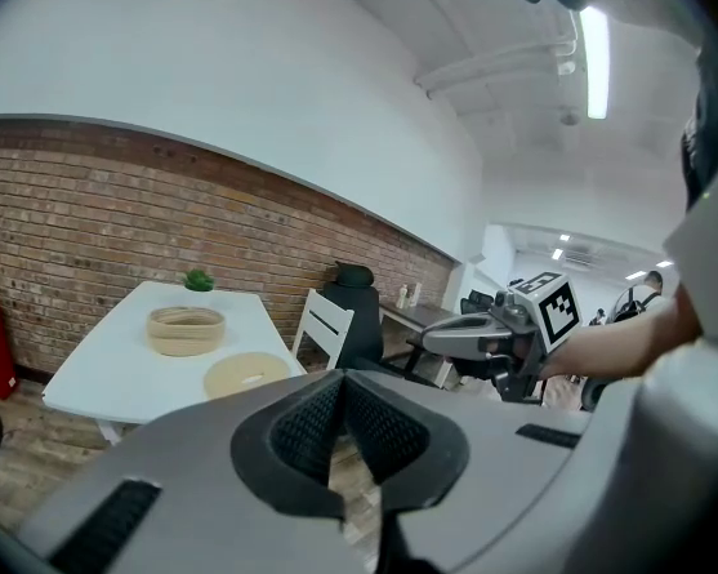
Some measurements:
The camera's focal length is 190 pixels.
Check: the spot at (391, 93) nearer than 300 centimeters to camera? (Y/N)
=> Y
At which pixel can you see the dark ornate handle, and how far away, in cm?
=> not in the image
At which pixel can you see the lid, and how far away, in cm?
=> (248, 374), 42.6 centimeters
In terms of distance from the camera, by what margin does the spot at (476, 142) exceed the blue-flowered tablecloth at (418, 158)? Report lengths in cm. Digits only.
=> not found
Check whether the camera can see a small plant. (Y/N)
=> Y
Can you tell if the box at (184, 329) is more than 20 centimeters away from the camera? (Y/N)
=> Y
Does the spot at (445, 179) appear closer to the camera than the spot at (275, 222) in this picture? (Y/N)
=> N
